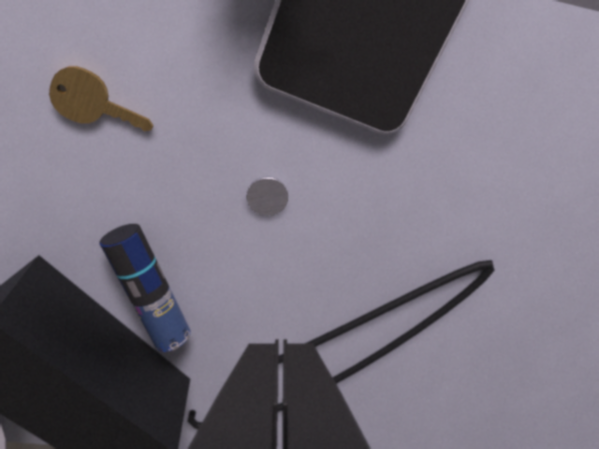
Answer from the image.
(1) Work out how far the key seen at (88, 98) is from the camera's viewpoint.
Solution: 21.6 centimeters
(2) How far away does point (40, 436) sit from the point where this was shot?
Solution: 24.3 centimeters
(3) Tell me the distance from the viewpoint to the block seen at (81, 369).
Solution: 23.5 centimeters
(4) From the camera, how far is the coin seen at (267, 195)?
Solution: 24.6 centimeters
(5) What's the range from the camera to point (588, 248)?
Solution: 27.6 centimeters
(6) Need depth of point (338, 246) from the camera.
Solution: 26.5 centimeters
(7) Which one is more in the foreground, point (436, 57) or point (57, 308)?
Solution: point (436, 57)
